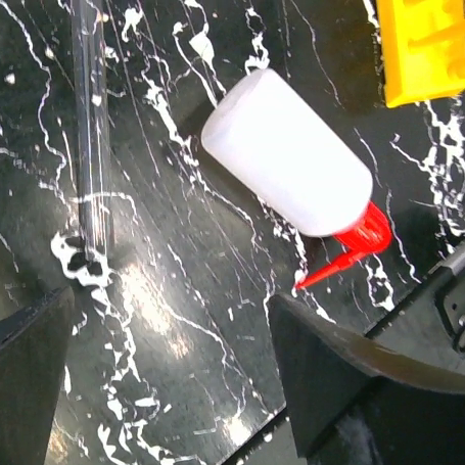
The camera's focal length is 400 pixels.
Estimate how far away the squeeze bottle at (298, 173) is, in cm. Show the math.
Physical size: about 5.9 cm
Opposite edges: (261, 198), (344, 143)
Apparent size = sqrt((344 - 261)^2 + (198 - 143)^2) = 100 px
Distance = focal length * physical size / apparent size = 400 * 5.9 / 100 = 23.6 cm
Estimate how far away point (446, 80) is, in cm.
31.5
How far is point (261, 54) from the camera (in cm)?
27.4
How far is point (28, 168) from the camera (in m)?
0.23
